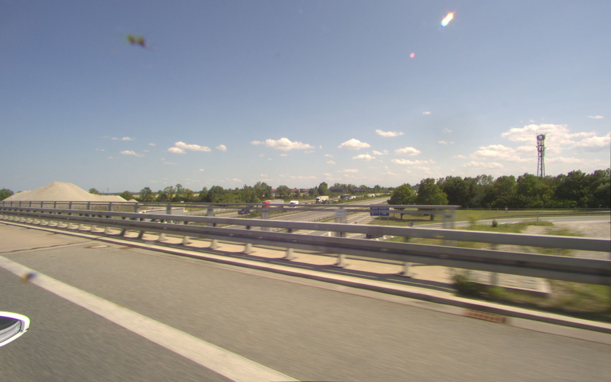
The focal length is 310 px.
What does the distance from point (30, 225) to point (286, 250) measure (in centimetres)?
1574

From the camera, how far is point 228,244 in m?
8.95

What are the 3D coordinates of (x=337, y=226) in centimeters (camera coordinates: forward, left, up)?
(624, -63, -57)

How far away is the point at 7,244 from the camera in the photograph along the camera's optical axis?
10.1 m

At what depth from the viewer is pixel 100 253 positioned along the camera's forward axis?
8.40m

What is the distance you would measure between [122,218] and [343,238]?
9.39 metres

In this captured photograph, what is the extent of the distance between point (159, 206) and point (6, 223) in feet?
43.8

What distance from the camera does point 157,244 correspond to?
945cm

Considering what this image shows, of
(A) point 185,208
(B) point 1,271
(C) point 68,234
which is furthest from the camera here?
(C) point 68,234

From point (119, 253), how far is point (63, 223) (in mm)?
10126

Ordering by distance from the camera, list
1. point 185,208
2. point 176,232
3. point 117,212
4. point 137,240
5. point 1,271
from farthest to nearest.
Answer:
1. point 117,212
2. point 185,208
3. point 137,240
4. point 176,232
5. point 1,271

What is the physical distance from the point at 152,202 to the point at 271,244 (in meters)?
7.58

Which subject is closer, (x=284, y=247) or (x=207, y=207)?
(x=284, y=247)

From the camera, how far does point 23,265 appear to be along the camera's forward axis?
686 cm

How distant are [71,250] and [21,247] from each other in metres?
1.98

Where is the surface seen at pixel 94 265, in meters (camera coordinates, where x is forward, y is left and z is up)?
(6.99, 4.73, -1.47)

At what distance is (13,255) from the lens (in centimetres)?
796

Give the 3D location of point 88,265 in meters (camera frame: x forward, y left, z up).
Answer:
(6.89, 4.79, -1.46)

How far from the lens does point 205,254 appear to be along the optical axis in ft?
25.4

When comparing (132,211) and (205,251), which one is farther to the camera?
(132,211)

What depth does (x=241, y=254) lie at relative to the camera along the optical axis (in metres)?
7.65

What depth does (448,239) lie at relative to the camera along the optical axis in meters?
5.03
